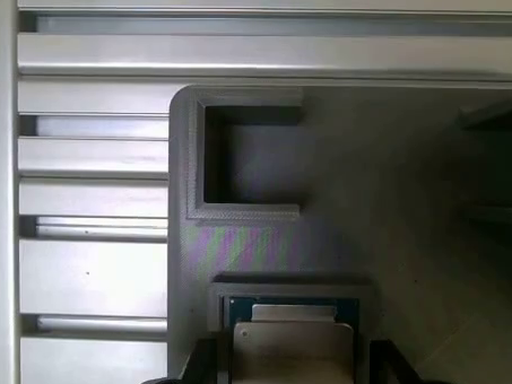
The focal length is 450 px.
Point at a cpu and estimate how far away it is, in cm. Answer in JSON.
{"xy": [289, 372], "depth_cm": 15.0}
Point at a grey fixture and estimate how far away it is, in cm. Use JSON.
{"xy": [408, 219], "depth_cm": 16.1}
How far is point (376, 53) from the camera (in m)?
0.164
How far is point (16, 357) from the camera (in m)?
0.176
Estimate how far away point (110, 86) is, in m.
0.168
